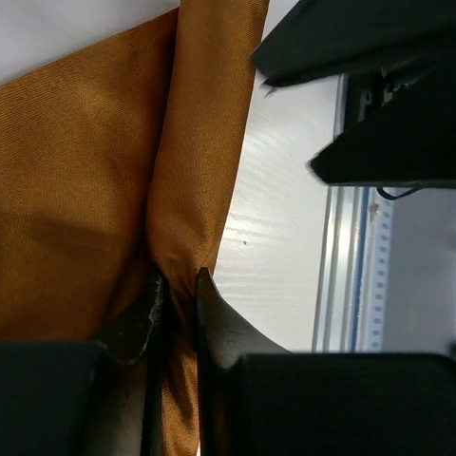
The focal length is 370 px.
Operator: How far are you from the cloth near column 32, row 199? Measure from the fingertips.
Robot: Approximately 62 millimetres.
